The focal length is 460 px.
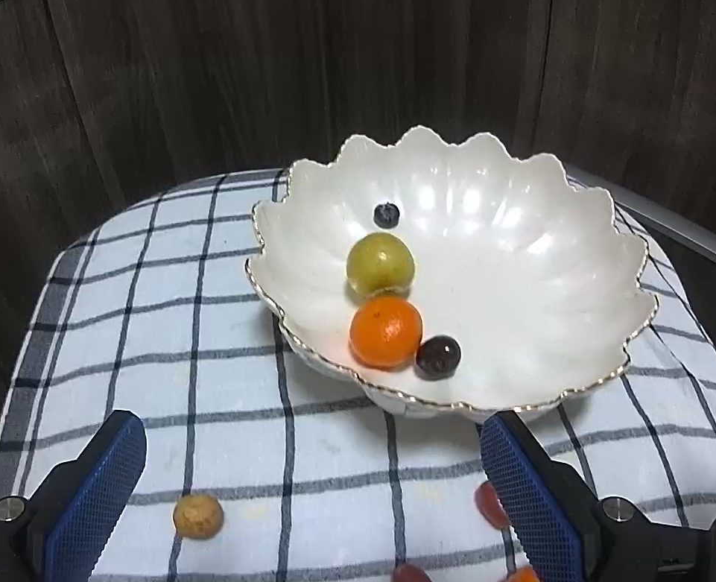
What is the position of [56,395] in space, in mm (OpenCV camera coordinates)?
(-218, 77, 275)

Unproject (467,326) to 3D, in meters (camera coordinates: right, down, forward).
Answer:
(0.079, 0.025, 0.322)

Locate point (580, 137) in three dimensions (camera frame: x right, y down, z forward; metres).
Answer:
(0.308, -0.207, 0.552)

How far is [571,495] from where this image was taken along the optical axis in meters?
0.08

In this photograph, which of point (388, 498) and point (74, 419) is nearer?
point (388, 498)

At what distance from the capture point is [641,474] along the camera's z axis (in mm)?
235

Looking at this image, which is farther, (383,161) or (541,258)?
(383,161)

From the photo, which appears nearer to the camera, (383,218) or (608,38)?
(383,218)

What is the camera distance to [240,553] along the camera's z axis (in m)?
0.21

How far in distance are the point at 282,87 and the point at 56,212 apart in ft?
1.34

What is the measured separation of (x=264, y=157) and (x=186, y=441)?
0.57 m

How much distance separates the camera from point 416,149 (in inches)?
15.81

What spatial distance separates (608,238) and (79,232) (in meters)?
0.59

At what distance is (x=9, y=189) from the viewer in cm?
40.5

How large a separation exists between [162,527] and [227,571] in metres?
0.05

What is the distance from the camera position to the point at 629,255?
295 mm

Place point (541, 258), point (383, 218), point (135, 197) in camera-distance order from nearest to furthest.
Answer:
point (541, 258), point (383, 218), point (135, 197)

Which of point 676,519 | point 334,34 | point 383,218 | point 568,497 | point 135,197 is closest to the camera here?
point 568,497

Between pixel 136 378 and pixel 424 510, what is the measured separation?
0.691 feet

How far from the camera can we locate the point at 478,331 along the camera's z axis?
1.048ft

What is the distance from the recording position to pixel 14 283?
17.90 inches

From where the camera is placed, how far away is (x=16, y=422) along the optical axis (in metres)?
0.25

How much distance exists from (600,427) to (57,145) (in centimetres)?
59.9
